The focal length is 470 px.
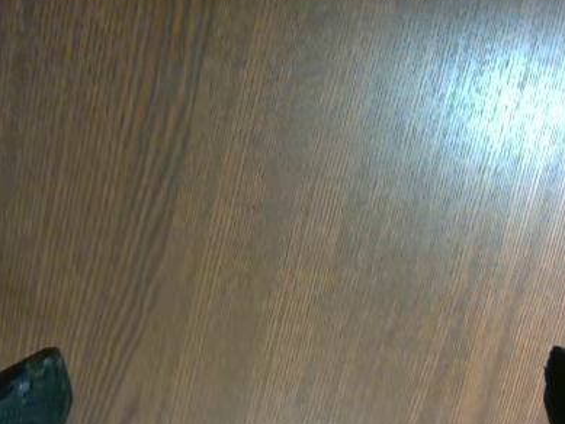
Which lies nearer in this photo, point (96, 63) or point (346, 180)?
point (96, 63)

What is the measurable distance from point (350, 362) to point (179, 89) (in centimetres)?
20.2

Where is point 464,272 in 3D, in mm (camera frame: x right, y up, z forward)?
(122, -40, 314)

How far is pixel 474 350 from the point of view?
0.33 m

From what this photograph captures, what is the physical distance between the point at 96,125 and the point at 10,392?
20.4 cm

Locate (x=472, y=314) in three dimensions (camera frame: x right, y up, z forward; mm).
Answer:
(131, -70, 321)

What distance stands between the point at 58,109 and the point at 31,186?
4.5cm

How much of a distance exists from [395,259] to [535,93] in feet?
0.46

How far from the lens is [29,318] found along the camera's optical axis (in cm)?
27.1

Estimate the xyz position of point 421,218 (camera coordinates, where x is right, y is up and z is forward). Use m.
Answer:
(0.090, -0.004, 0.301)

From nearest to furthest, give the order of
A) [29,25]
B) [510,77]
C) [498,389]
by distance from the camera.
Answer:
[29,25]
[510,77]
[498,389]

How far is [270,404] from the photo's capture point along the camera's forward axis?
1.007 ft

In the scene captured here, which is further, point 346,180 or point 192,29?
point 346,180

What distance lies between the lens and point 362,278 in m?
0.30

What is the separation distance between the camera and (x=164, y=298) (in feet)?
0.93

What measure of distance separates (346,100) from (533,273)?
18.1cm

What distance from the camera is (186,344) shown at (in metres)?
0.29

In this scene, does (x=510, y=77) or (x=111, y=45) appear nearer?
(x=111, y=45)

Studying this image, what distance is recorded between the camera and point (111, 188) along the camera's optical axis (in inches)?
10.48

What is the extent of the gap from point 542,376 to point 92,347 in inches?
12.26

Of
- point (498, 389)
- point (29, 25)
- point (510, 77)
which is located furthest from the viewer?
point (498, 389)

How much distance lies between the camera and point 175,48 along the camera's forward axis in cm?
25.8

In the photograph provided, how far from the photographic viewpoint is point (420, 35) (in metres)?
0.28
